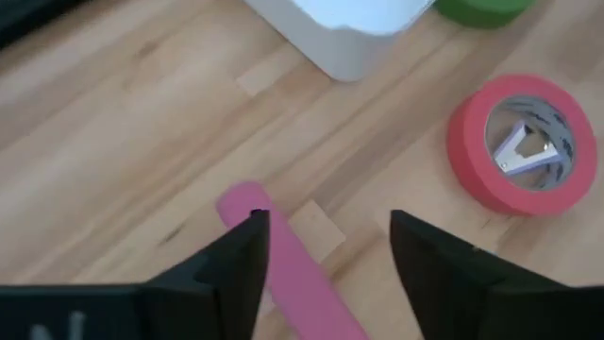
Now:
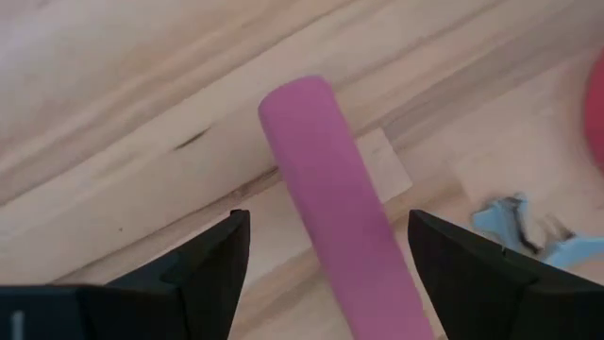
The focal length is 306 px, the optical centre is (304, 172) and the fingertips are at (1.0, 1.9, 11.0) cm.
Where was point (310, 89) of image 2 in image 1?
[248, 190]
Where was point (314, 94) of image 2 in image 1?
[252, 190]
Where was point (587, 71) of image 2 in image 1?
[445, 131]
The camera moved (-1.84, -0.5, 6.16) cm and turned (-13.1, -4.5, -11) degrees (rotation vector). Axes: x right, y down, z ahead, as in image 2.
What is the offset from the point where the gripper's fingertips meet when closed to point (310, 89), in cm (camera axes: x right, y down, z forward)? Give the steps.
Match in image 1: (248, 190)
Lens distortion: small
Without the rotation = (248, 190) rotated by (13.1, 4.5, 11) degrees = (276, 111)
Disparity in x = 276 − 310 = -34 px
Pixels from centre = 276 − 304 = -28 px
Depth = (focal length × move right − pixels from centre × move ahead) / disparity = (306 × (-1.84) − (-28) × 6.16) / (-34) = (-563.04 − (-172.48)) / (-34) = -390.56 / (-34) = 11.5 cm
Right of the camera = (x − centre x) × depth / focal length = (310 − 304) × 11.5 / 306 = 0.2 cm
Down from the camera = (y − centre y) × depth / focal length = (89 − 172) × 11.5 / 306 = -3.1 cm
Offset = (right, down, depth) − fingertips = (0.2, -3.1, 11.5) − (1.0, 1.9, 11.0) = (-0.8, -5.0, 0.5) cm
Between the fingers? no
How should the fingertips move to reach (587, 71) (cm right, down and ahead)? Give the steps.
Match in image 1: (445, 131)
Lens distortion: small
Without the rotation = (445, 131) rotated by (13.1, 4.5, 11) degrees = (496, 87)
Disparity in x = 496 − 587 = -91 px
Pixels from centre = 496 − 304 = 192 px
Depth = (focal length × move right − pixels from centre × move ahead) / disparity = (306 × (-1.84) − 192 × 6.16) / (-91) = (-563.04 − 1182.72) / (-91) = -1745.76 / (-91) = 19.2 cm
Right of the camera ≈ 18.0 cm
Down from the camera ≈ -6.4 cm
Offset = (right, down, depth) − fingertips = (18.0, -6.4, 19.2) − (1.0, 1.9, 11.0) = (17.0, -8.3, 8.2) cm
Between the fingers? no
